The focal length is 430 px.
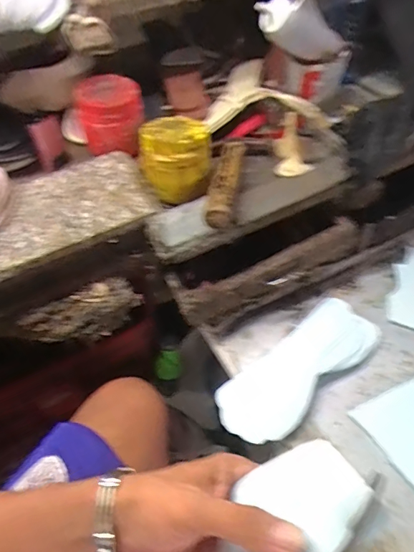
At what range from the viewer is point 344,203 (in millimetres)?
809

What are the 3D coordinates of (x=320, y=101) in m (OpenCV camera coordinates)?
(0.198, -0.304, 0.749)

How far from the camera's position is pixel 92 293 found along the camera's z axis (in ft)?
2.02

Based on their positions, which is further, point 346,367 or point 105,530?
point 346,367

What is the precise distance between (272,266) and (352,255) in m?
0.20

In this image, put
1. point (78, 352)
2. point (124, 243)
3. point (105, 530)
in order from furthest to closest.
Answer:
1. point (78, 352)
2. point (124, 243)
3. point (105, 530)

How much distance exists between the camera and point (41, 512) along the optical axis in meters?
0.31

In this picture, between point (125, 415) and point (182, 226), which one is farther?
point (182, 226)

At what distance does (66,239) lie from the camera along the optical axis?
573 millimetres

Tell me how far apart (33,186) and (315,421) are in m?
0.51

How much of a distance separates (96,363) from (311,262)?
1.615ft

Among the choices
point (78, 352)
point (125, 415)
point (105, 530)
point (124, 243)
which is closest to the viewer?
point (105, 530)

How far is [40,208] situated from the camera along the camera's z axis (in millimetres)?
610

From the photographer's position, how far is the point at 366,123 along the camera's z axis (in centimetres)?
62.4

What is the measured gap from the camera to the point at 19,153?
0.70 meters

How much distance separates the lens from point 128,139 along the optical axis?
2.316 feet

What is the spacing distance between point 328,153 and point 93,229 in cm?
38.3

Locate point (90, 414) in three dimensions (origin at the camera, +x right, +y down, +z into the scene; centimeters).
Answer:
(-14.8, 17.6, 54.9)

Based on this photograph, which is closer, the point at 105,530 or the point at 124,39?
the point at 105,530

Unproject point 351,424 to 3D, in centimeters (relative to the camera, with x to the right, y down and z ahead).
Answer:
(18.9, 19.4, 56.4)

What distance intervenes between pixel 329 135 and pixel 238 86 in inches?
7.97

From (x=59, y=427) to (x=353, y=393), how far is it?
15.46 inches

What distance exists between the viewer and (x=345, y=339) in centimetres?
61.9
